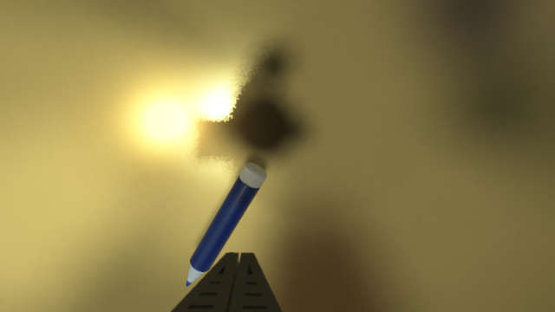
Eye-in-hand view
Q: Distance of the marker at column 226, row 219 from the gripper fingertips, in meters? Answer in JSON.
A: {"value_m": 0.06}
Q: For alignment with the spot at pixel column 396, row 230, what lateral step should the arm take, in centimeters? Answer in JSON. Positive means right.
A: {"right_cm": 9}
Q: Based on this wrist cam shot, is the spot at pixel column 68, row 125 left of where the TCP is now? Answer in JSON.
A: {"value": true}
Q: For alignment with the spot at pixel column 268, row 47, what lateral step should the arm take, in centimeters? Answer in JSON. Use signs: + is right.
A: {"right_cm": 1}
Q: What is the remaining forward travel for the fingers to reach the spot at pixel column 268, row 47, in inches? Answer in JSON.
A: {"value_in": 3}
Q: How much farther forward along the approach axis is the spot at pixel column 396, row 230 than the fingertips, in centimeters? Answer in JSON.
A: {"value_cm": 7}
